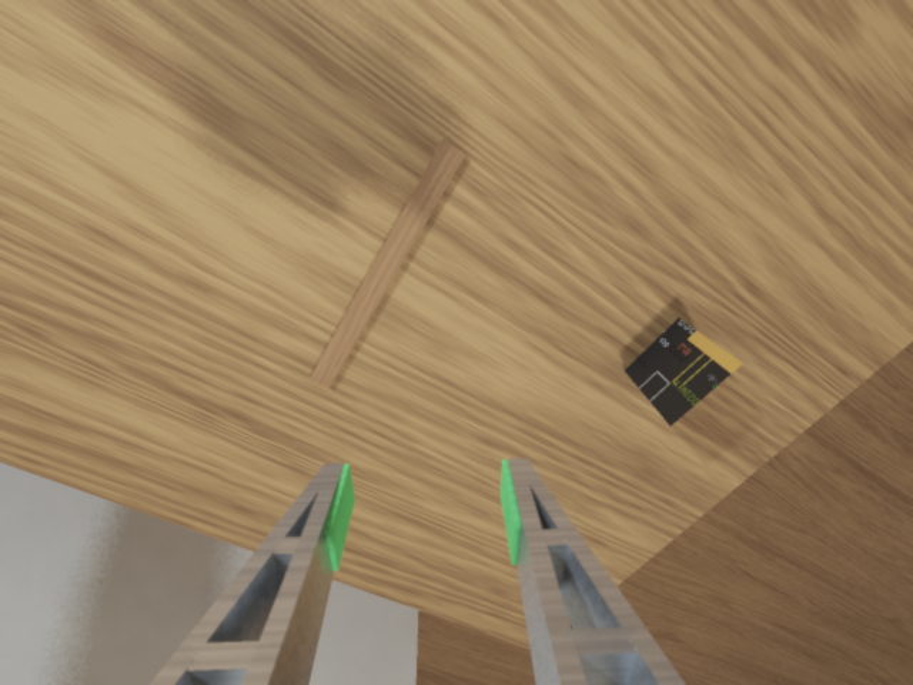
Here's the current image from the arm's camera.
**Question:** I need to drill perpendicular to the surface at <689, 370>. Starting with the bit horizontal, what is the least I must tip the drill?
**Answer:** 0°

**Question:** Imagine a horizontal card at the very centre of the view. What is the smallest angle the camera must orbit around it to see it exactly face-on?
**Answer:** 26°

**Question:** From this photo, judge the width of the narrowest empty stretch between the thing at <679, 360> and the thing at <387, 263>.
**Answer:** 0.160 m

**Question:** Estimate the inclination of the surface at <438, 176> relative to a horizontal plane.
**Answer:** 0°

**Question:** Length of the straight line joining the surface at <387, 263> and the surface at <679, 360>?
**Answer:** 0.177 m

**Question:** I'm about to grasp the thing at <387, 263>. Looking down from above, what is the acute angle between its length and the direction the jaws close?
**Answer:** 57°

